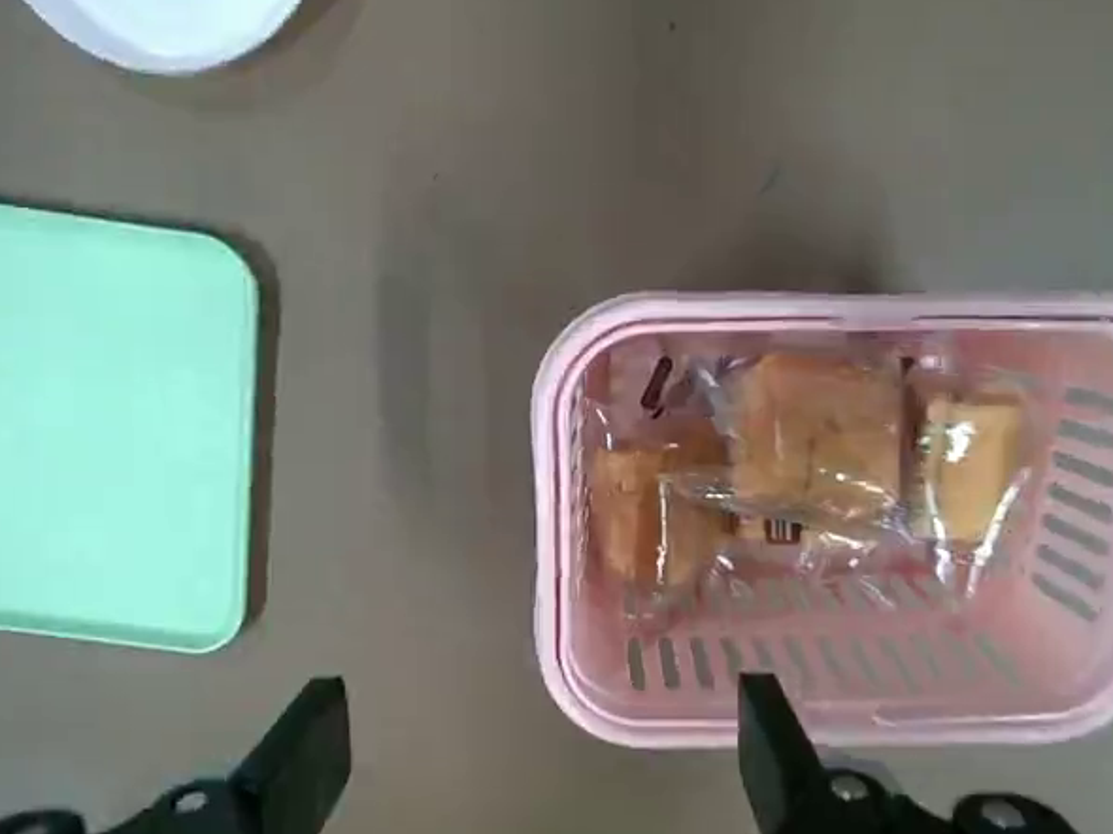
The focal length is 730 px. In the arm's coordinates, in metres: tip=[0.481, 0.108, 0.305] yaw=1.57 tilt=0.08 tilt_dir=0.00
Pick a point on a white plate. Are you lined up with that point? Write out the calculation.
White plate: at (144, 21)
Where the gripper would land: (569, 490)
Error right in the picture ≈ -0.234 m
Error up in the picture ≈ 0.228 m
Picture right, in the arm's axes = (cos(yaw), sin(yaw)) = (cos(1.57), sin(1.57)) = (0.001, 1.000)
Picture up, in the arm's axes = (-sin(yaw), cos(yaw)) = (-1.000, 0.001)
Move = error right * picture right + error up * picture up = -0.234 * (0.001, 1.000) + 0.228 * (-1.000, 0.001) = (-0.228, -0.234) m
Goal = tip + move = (0.481, 0.108) + (-0.228, -0.234) = (0.253, -0.126) m
Distance to move = sqrt((-0.228)^2 + (-0.234)^2) = 0.327 m
Lined up (within 0.02 m)? 0.327 >= 0.02, so no
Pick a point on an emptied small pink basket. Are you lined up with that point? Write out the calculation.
Emptied small pink basket: at (1053, 651)
Where the gripper would land: (569, 490)
Error right in the picture ≈ 0.247 m
Error up in the picture ≈ -0.105 m
Picture right, in the arm's axes = (cos(yaw), sin(yaw)) = (cos(1.57), sin(1.57)) = (0.001, 1.000)
Picture up, in the arm's axes = (-sin(yaw), cos(yaw)) = (-1.000, 0.001)
Move = error right * picture right + error up * picture up = 0.247 * (0.001, 1.000) + (-0.105) * (-1.000, 0.001) = (0.105, 0.247) m
Goal = tip + move = (0.481, 0.108) + (0.105, 0.247) = (0.586, 0.355) m
Distance to move = sqrt(0.105^2 + 0.247^2) = 0.268 m
Lined up (within 0.02 m)? 0.268 >= 0.02, so no
